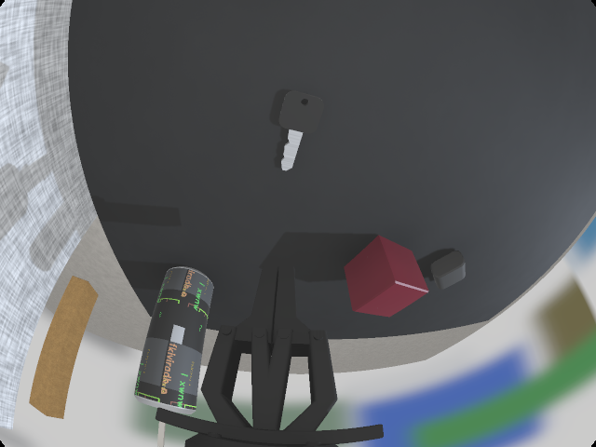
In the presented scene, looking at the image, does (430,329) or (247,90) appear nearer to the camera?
(247,90)

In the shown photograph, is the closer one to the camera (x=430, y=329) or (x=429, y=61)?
(x=429, y=61)

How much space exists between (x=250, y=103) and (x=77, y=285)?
8.555 ft

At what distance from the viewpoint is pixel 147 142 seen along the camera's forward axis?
118 mm

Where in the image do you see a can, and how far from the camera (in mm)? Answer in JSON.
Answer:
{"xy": [175, 342], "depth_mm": 146}

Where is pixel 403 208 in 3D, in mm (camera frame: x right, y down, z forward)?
(81, -12, 164)

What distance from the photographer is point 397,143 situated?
0.128 metres

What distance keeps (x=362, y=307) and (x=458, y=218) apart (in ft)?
0.391

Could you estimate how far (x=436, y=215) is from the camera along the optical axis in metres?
0.170

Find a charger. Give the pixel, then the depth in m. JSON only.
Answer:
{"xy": [448, 269], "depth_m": 0.197}

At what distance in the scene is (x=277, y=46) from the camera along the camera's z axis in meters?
0.089

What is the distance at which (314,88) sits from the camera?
0.347ft

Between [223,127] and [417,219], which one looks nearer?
[223,127]

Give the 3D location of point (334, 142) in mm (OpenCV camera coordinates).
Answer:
(22, -47, 128)

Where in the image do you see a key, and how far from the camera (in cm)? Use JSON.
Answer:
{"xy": [298, 122], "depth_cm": 11.6}

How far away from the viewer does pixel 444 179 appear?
146 millimetres

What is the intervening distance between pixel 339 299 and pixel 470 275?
19.1 cm

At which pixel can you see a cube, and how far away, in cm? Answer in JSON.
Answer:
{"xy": [384, 278], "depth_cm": 15.8}

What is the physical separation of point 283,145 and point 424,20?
0.368 ft

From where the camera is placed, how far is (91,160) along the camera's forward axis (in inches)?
4.66

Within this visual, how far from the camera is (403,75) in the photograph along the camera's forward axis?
9.9cm
